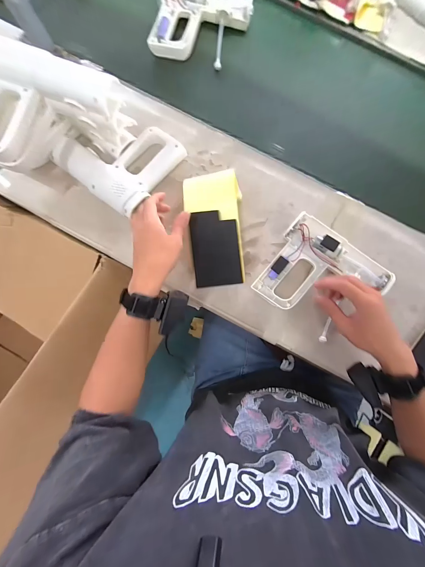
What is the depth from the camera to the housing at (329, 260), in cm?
45.4
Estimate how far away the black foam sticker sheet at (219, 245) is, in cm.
45.1
